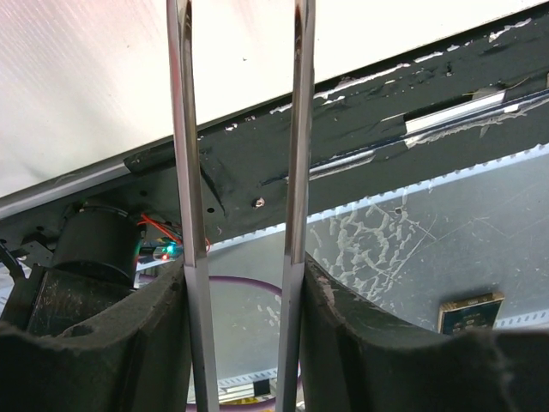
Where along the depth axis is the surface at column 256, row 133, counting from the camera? 27.0cm
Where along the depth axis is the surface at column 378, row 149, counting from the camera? 29.4cm
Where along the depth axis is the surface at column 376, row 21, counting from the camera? 22.5cm
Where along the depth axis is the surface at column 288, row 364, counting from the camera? 11.6cm
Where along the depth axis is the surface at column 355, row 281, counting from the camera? 43.4cm
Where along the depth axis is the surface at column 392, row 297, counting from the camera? 47.1cm
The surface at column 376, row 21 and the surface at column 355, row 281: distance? 28.9cm
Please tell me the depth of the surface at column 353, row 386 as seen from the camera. 6.1cm
